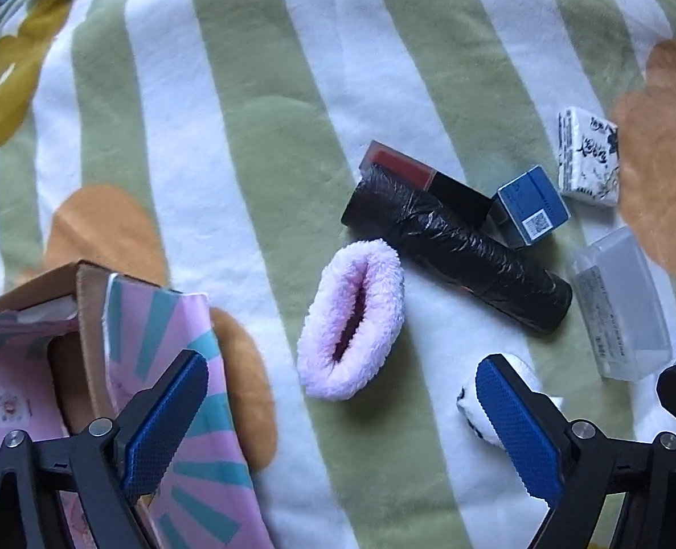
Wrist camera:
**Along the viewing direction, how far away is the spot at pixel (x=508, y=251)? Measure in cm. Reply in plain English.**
The z-distance from the camera to the spot at pixel (x=508, y=251) is 18.2 cm.

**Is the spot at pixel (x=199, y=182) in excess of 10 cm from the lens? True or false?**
true

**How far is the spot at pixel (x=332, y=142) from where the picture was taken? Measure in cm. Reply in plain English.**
From the lens, the spot at pixel (x=332, y=142) is about 21.0 cm away.

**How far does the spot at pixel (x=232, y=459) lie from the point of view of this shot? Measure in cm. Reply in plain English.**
Seen from the camera, the spot at pixel (x=232, y=459) lies at a depth of 17.2 cm.

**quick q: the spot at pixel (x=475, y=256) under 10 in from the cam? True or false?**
true

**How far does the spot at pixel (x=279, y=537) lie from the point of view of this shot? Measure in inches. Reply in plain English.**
The distance from the camera to the spot at pixel (x=279, y=537) is 7.3 in.

